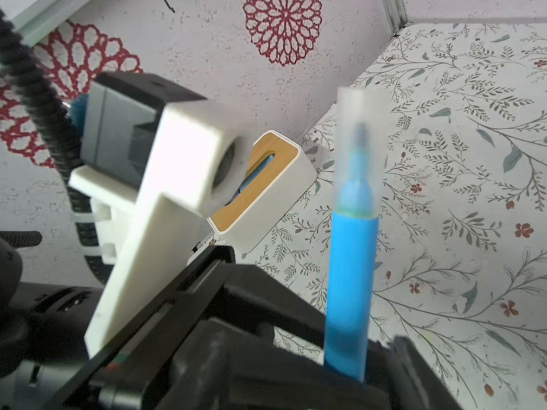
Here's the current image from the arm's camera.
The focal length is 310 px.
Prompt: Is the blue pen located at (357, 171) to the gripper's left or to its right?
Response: right

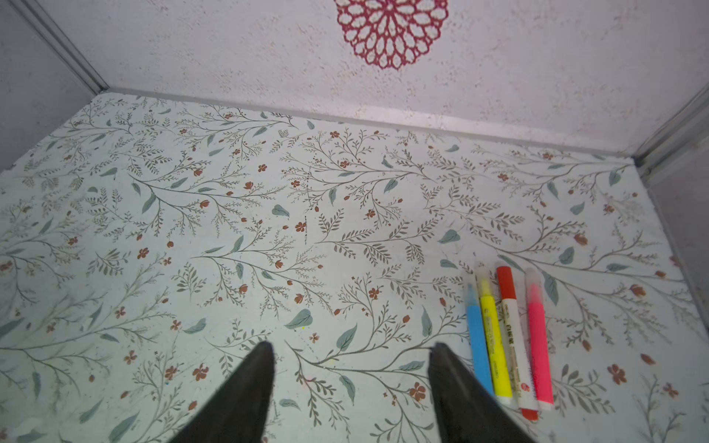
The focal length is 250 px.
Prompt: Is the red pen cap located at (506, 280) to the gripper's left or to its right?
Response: right

